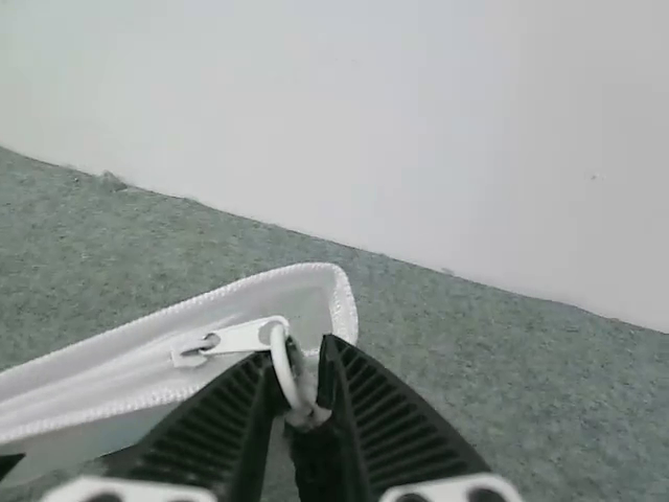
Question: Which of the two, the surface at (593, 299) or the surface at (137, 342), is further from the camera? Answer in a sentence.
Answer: The surface at (593, 299) sits farther back.

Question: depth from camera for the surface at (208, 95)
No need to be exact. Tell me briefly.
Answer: Roughly 0.47 m from the viewpoint.

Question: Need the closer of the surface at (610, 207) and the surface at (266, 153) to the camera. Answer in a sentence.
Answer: The surface at (610, 207) sits closer.

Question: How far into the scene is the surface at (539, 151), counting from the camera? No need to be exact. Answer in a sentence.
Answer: The camera is 0.41 m from the surface at (539, 151).

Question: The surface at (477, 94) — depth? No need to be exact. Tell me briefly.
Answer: Roughly 0.40 m.

